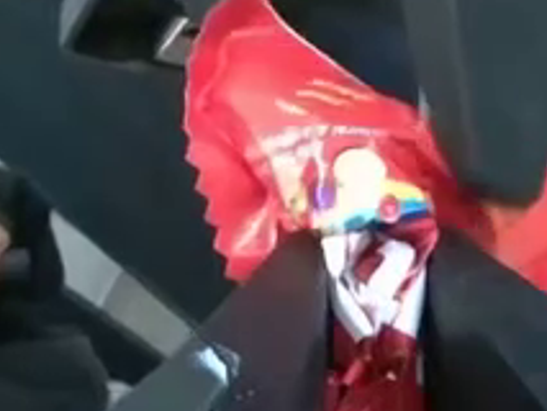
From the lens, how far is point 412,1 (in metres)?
0.11

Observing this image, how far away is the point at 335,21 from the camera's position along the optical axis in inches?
5.91

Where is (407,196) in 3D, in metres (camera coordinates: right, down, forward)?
(0.017, -0.001, 0.102)

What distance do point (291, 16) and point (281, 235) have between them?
0.05m

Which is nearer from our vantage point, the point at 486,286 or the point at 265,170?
the point at 486,286

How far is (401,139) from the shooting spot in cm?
10.9

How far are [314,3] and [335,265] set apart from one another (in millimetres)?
69

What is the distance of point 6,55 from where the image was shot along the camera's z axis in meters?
2.28

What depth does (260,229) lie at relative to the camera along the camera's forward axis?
110mm

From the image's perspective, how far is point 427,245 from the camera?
0.10 m

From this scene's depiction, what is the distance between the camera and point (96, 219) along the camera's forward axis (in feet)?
7.76

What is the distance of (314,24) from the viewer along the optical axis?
0.15 metres

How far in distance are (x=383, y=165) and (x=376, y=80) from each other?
4.5 cm

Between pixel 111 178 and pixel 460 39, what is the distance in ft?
7.73

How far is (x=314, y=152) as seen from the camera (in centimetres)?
10.7

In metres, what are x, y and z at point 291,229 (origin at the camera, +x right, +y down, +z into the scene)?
(0.002, 0.003, 0.106)

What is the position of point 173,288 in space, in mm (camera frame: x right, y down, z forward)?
(-286, 236, 2467)

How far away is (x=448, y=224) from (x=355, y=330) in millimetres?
19
